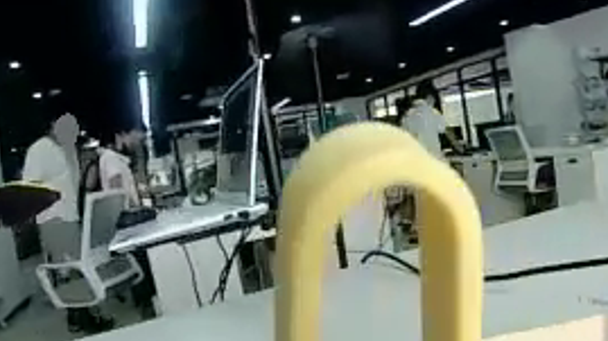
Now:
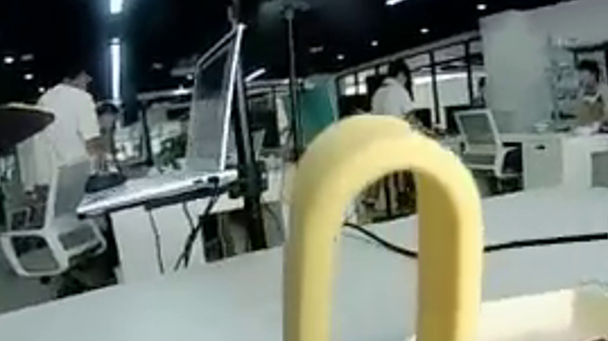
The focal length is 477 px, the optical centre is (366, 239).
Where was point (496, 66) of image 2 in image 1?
[523, 81]
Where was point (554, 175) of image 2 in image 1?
[588, 188]
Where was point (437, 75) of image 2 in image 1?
[465, 93]
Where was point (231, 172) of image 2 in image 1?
[261, 205]
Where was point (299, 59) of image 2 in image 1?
[326, 86]
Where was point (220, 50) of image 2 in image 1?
[245, 82]
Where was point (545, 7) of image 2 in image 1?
[567, 19]
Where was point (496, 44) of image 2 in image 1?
[521, 58]
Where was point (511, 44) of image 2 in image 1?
[537, 57]
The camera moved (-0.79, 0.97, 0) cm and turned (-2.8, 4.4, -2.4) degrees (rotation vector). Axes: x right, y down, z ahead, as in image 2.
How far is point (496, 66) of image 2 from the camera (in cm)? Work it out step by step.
Match in image 1: (523, 81)
Lens distortion: too large to triangulate
Estimated depth ≈ 542.5 cm
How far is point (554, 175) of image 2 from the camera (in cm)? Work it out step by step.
Match in image 1: (588, 188)
Lens distortion: too large to triangulate
Estimated depth ≈ 321.7 cm
